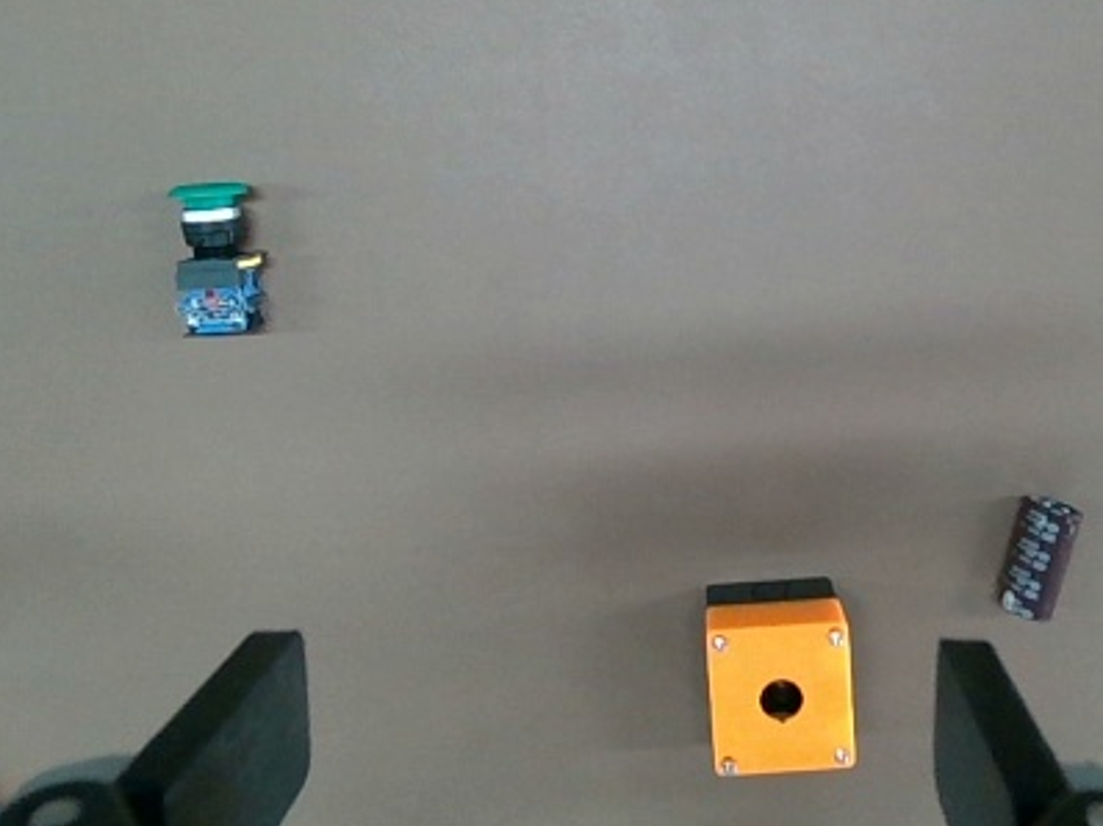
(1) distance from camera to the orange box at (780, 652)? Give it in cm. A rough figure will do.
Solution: 54
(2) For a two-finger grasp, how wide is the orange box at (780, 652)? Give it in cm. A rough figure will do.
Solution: 7
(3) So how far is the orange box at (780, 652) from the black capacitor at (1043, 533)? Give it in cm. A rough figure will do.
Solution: 16
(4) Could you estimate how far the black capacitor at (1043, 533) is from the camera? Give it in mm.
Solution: 581
